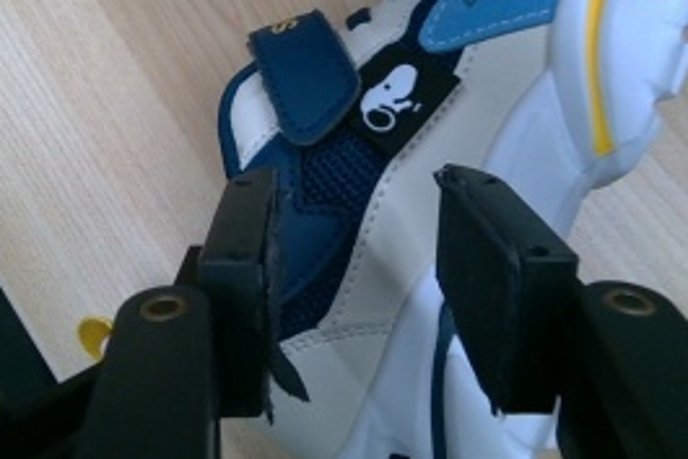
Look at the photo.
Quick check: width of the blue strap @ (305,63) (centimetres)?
2.0 centimetres

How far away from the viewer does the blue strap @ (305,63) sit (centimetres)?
13.5 centimetres

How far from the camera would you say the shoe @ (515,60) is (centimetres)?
12.4 centimetres

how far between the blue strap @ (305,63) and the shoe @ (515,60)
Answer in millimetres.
48 millimetres

